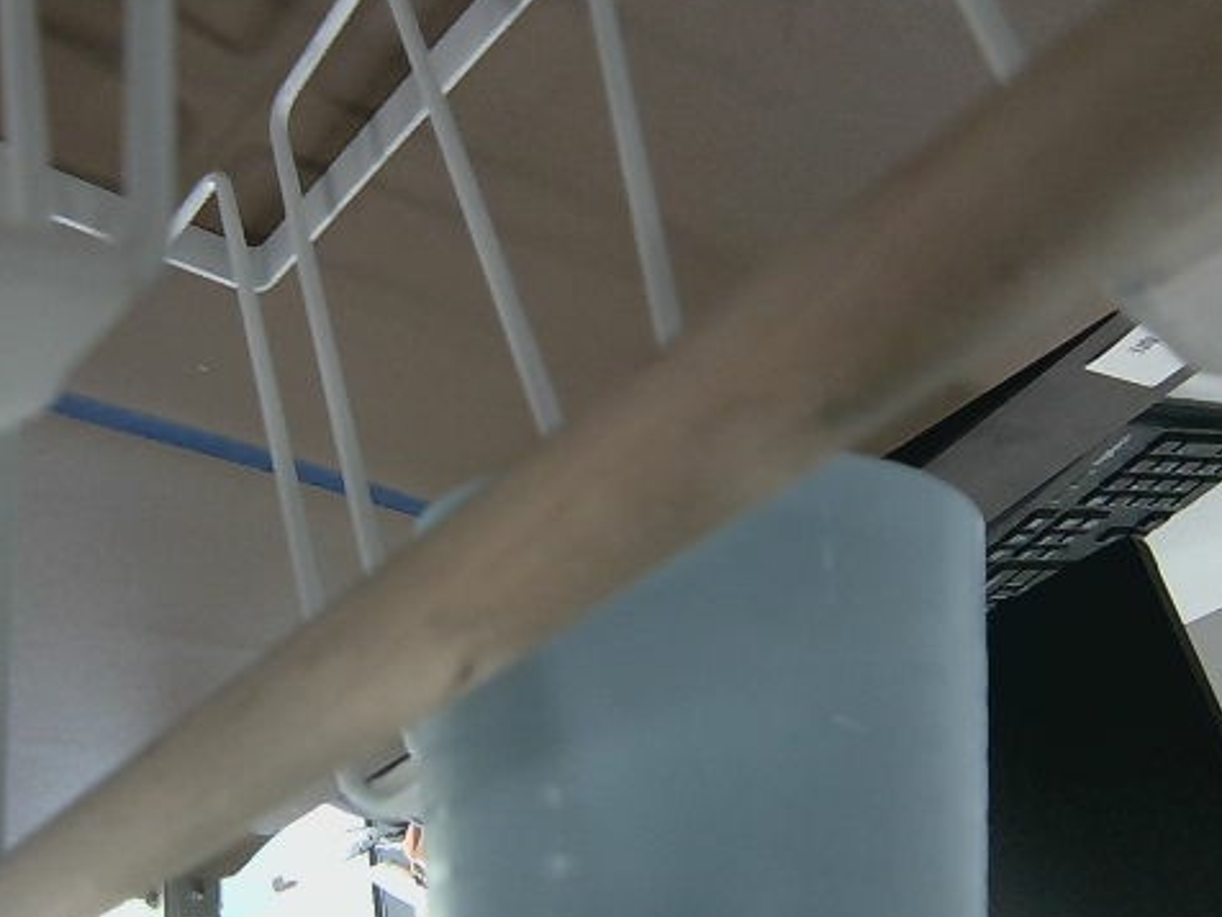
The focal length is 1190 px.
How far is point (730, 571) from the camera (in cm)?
10.4
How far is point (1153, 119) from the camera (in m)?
0.063
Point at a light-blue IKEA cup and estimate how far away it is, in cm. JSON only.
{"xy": [709, 818], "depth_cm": 10.3}
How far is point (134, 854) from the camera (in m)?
0.123
